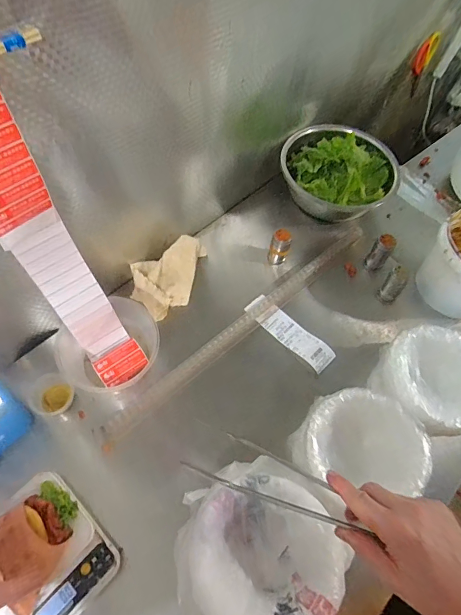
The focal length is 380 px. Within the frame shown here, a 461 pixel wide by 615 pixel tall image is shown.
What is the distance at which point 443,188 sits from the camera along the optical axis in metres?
0.96

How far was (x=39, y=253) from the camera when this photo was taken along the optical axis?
0.58 m

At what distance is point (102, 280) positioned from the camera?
0.73 meters

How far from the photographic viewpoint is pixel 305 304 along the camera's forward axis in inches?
31.35

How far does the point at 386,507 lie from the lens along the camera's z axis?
0.37 m

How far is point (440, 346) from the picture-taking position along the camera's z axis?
66.0cm

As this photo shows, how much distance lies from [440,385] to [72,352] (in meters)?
0.64

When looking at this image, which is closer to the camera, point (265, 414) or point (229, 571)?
point (229, 571)

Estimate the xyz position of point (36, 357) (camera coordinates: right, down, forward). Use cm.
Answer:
(-35.8, 9.3, 70.7)

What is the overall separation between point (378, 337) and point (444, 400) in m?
0.19

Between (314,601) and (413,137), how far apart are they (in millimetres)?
1271

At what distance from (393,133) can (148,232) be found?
0.86 metres

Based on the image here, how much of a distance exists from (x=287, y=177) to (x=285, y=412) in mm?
503

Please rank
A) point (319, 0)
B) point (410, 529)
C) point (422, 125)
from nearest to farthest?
point (410, 529), point (319, 0), point (422, 125)

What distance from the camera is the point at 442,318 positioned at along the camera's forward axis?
819mm

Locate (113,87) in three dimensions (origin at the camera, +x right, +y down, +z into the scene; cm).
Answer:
(-15.1, -28.3, 49.2)

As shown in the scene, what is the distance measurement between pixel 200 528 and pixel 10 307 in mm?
459

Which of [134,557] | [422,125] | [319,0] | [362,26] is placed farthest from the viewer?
[422,125]

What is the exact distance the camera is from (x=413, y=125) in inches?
46.66

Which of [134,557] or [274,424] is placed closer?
[134,557]

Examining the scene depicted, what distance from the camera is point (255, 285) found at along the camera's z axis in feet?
2.94

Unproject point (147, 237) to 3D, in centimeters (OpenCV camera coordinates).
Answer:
(-17.1, -14.3, 78.6)

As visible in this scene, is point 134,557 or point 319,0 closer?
point 134,557
